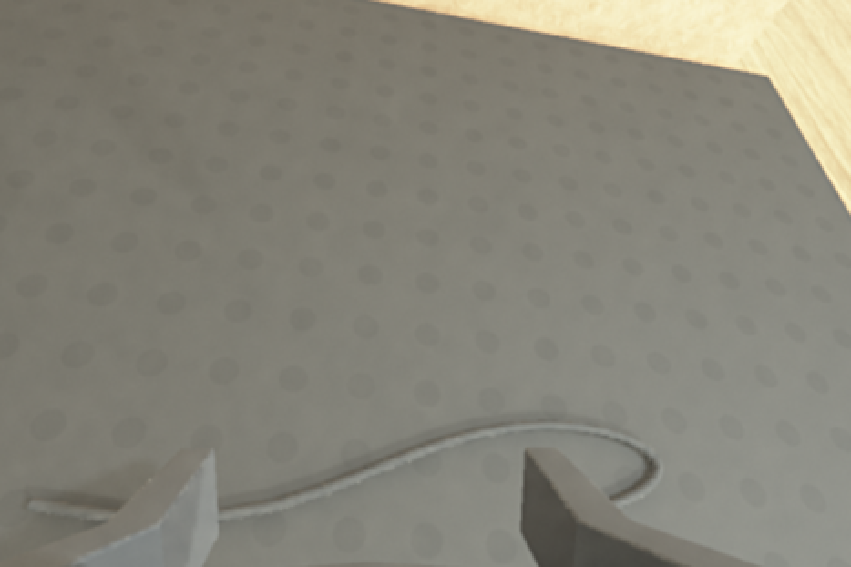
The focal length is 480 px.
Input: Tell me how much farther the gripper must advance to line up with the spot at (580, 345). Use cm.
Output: Around 17.2 centimetres forward.
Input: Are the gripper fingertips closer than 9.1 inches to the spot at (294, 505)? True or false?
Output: True
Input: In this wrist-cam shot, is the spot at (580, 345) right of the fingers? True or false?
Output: True
